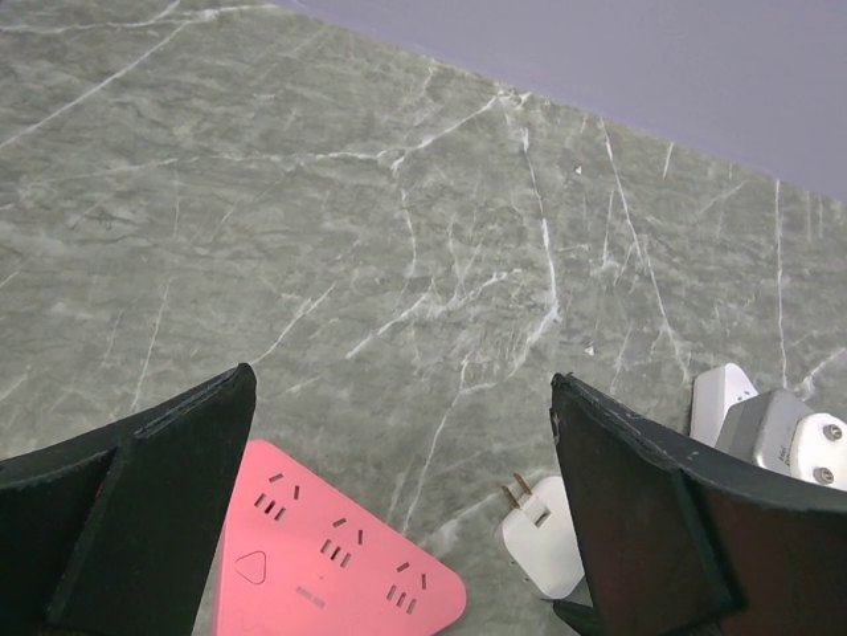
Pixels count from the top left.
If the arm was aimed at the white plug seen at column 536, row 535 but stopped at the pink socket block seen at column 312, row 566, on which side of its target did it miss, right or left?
Left.
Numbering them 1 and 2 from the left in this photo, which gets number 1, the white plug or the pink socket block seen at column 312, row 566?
The pink socket block.
